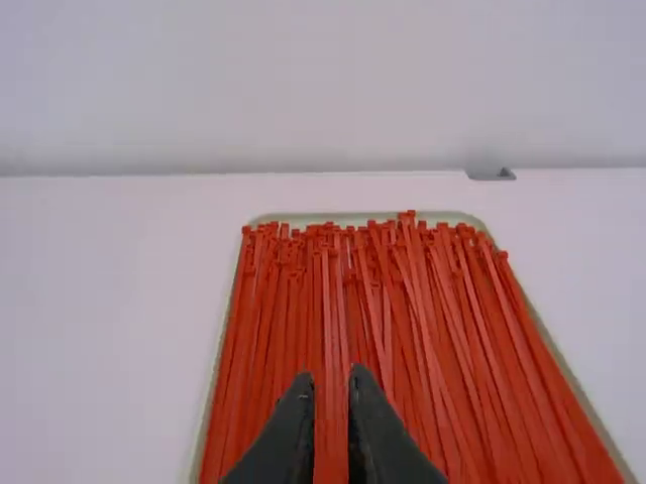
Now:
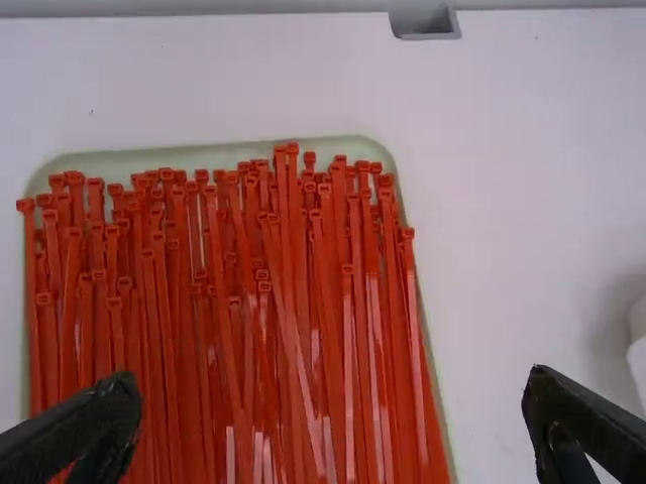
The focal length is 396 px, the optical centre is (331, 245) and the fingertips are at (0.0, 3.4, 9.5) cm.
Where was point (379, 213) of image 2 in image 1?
[476, 249]
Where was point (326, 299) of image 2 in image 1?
[445, 288]
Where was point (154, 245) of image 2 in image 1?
[321, 249]
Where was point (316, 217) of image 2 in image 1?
[432, 246]
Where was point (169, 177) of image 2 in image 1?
[330, 226]
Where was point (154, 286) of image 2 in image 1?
[320, 269]
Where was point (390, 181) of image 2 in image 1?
[482, 234]
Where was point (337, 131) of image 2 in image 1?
[440, 210]
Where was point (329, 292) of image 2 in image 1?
[447, 284]
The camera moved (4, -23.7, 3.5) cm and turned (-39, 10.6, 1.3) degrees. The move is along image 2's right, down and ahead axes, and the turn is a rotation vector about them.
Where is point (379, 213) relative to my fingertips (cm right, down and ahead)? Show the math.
Match in image 1: (476, 249)
Lens distortion: small
With the camera's turn undone = (476, 249) rotated by (39, -10.6, -1.3) degrees = (418, -64)
Parallax in y = -64 − 213 = -277 px
Pixels from centre = -64 − 245 = -309 px
Depth = (focal length × move down − pixels from centre × move ahead) / parallax = (396 × (-23.7) − (-309) × 3.5) / (-277) = (-9385.2 − (-1081.5)) / (-277) = -8303.7 / (-277) = 30.0 cm
Right of the camera = (x − centre x) × depth / focal length = (379 − 331) × 30.0 / 396 = 3.6 cm
Down from the camera = (y − centre y) × depth / focal length = (213 − 245) × 30.0 / 396 = -2.4 cm
From the fingertips = (right, down, depth) − fingertips = (3.6, -2.4, 30.0) − (0.0, 3.4, 9.5) = (3.6, -5.8, 20.5) cm
Between the fingers? no
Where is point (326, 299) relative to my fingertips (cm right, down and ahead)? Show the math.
Match in image 1: (445, 288)
Lens distortion: small
With the camera's turn undone = (445, 288) rotated by (39, -10.6, -1.3) degrees = (377, -9)
Parallax in y = -9 − 299 = -308 px
Pixels from centre = -9 − 245 = -254 px
Depth = (focal length × move down − pixels from centre × move ahead) / parallax = (396 × (-23.7) − (-254) × 3.5) / (-308) = (-9385.2 − (-889)) / (-308) = -8496.2 / (-308) = 27.6 cm
Right of the camera = (x − centre x) × depth / focal length = (326 − 331) × 27.6 / 396 = -0.3 cm
Down from the camera = (y − centre y) × depth / focal length = (299 − 245) × 27.6 / 396 = 3.8 cm
From the fingertips = (right, down, depth) − fingertips = (-0.3, 3.8, 27.6) − (0.0, 3.4, 9.5) = (-0.3, 0.4, 18.1) cm
Between the fingers? no
